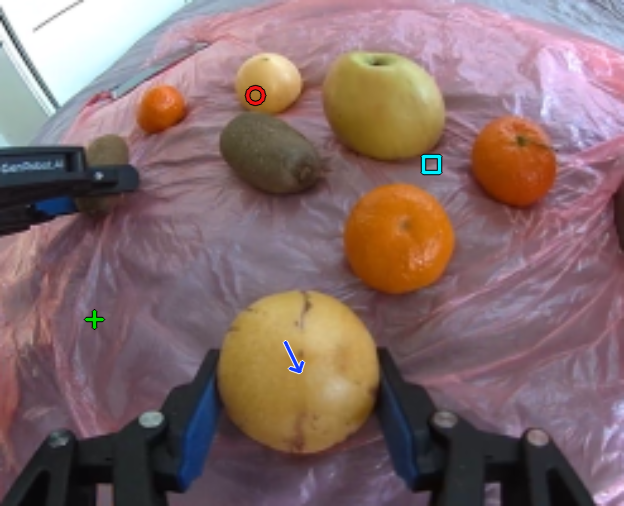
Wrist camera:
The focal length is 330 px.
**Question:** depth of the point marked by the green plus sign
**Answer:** 0.140 meters

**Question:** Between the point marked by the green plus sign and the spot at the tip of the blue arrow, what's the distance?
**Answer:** 0.123 meters

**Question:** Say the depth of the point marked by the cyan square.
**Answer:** 0.169 meters

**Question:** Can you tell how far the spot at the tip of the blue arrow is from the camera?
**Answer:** 0.081 meters

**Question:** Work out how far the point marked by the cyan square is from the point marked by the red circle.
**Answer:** 0.136 meters

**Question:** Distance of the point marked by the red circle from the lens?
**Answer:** 0.220 meters

